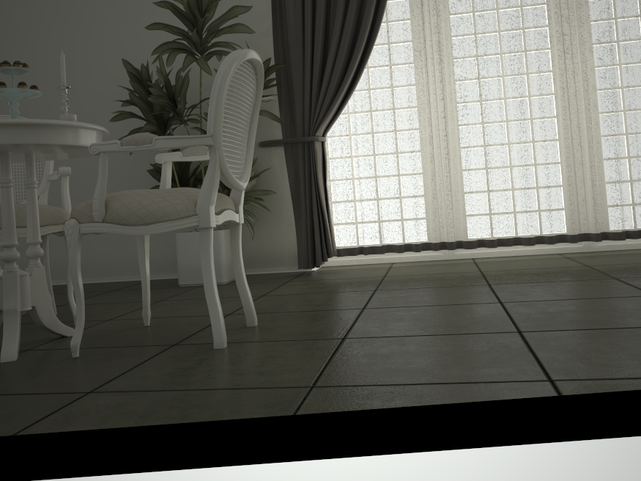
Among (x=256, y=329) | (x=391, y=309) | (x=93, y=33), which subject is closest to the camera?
(x=256, y=329)

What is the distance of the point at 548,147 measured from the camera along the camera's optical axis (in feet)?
14.3

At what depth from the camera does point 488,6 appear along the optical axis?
4.41m

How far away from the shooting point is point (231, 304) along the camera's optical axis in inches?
130

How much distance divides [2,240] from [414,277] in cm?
229

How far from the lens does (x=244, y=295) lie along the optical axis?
8.59ft

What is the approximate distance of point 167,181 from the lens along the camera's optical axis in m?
2.75

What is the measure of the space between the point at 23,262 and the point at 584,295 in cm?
421

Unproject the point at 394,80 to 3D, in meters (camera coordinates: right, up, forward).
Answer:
(0.53, 1.14, 4.51)

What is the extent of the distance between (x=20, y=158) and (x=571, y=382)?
223 cm

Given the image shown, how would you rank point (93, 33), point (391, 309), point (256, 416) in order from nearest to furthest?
point (256, 416) < point (391, 309) < point (93, 33)

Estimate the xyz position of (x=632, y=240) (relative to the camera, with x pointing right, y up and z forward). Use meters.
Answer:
(2.23, 0.00, 4.62)

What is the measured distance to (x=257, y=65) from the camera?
8.02 feet

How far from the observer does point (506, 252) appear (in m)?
4.76

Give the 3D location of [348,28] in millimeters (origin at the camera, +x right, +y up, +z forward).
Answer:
(192, 1461, 4347)

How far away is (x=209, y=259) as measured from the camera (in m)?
2.27

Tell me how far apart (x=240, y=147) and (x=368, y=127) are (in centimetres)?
224

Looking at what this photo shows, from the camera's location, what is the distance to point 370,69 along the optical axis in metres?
4.58

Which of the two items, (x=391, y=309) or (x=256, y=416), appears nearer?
(x=256, y=416)

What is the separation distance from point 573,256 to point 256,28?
281 cm

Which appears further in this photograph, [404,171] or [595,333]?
[404,171]

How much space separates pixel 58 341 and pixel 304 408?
1494 millimetres

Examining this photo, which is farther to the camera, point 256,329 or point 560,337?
point 256,329
